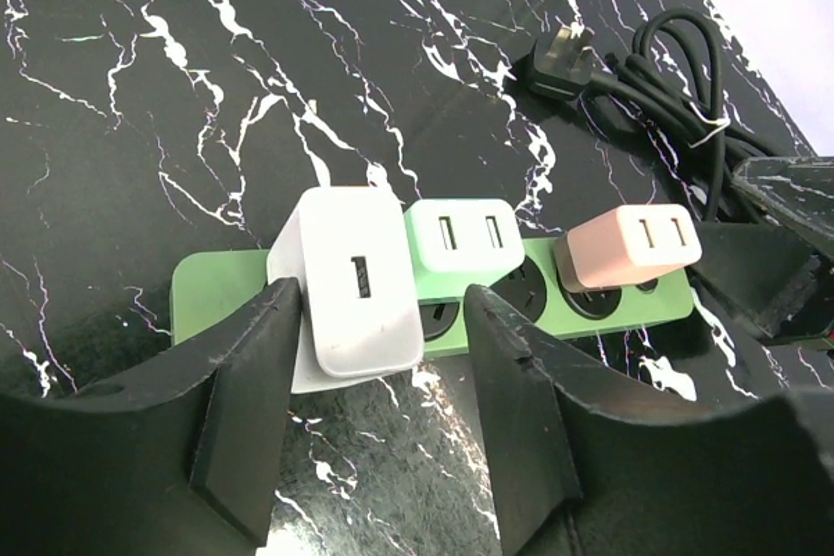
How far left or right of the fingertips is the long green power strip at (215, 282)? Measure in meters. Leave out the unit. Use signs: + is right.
-0.061
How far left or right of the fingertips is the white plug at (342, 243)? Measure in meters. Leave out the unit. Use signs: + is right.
-0.011
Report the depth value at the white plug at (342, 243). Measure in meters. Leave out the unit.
0.138
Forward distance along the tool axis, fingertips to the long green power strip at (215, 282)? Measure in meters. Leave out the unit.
0.028
